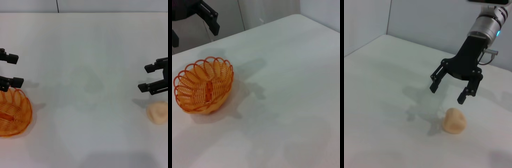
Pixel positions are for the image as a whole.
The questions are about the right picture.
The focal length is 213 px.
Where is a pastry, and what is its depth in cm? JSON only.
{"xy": [454, 120], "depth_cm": 49.5}
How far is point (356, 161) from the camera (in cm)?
39.5
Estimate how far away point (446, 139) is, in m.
0.488
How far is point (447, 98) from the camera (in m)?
0.633
